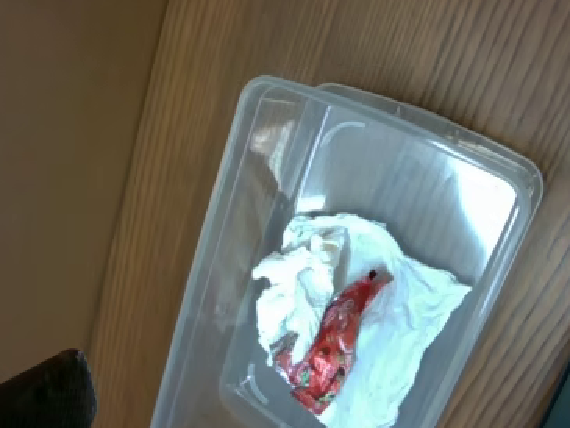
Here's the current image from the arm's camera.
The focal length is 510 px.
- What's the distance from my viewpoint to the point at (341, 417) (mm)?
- roughly 425 millimetres
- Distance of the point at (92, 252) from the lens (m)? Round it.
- roughly 0.56 metres
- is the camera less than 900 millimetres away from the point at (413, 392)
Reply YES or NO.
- YES
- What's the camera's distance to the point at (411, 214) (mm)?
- roughly 372 millimetres
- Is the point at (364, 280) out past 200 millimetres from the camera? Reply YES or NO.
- YES
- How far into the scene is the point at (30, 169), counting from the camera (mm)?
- roughly 449 millimetres
